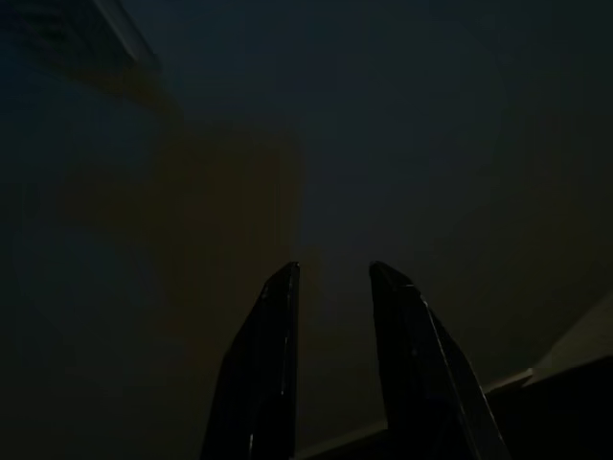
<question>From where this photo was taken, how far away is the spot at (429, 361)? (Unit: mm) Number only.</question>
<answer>73</answer>
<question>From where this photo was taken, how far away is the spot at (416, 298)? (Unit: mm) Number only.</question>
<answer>91</answer>
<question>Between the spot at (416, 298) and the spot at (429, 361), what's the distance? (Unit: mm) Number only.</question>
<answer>20</answer>
